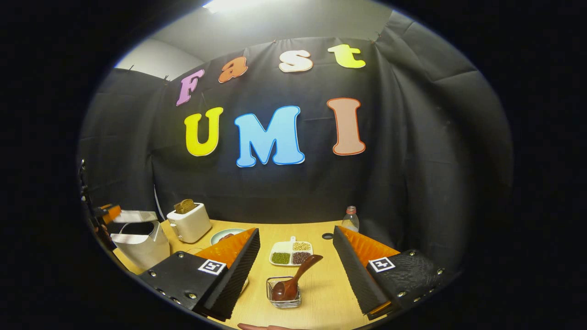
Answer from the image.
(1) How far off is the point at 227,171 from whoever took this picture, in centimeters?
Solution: 74.0
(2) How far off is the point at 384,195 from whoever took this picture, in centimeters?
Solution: 61.5
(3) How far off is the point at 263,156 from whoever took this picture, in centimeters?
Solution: 69.5
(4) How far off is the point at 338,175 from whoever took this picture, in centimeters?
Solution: 66.2
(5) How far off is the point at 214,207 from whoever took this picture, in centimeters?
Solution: 77.3
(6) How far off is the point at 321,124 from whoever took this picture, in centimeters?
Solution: 63.8
